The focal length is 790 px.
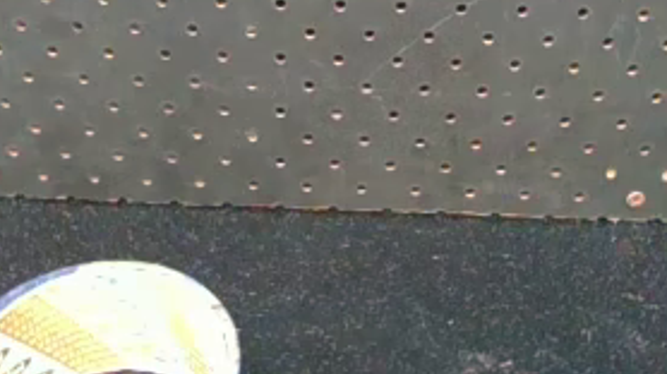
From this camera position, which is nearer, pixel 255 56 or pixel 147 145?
pixel 255 56

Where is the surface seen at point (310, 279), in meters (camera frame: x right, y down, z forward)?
(-0.010, 0.039, 0.343)

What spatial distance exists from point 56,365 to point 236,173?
0.127m

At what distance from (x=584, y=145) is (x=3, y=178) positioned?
0.910 ft

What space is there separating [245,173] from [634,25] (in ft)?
0.606

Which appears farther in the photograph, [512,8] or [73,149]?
[73,149]

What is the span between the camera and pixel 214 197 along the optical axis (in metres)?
0.382

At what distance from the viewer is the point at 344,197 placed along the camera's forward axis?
379mm

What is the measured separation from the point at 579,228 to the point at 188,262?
182 mm

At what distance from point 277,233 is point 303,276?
3.3 cm

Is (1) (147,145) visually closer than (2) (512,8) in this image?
No

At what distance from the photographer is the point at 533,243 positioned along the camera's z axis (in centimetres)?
36.7

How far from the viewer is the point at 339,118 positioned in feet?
1.175

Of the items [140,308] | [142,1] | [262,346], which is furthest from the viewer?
[142,1]

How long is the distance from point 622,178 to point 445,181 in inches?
3.20

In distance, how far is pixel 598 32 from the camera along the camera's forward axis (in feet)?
1.090

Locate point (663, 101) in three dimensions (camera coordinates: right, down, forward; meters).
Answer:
(0.145, -0.038, 0.348)

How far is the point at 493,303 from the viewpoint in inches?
13.18

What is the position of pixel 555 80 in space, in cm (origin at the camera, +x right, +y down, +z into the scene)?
(9.7, -4.7, 34.5)

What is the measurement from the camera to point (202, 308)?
0.259 meters

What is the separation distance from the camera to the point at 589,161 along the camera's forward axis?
36.4 centimetres

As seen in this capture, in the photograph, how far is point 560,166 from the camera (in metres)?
0.366

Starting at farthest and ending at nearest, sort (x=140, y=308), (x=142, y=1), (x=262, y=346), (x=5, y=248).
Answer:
(x=5, y=248) → (x=142, y=1) → (x=262, y=346) → (x=140, y=308)
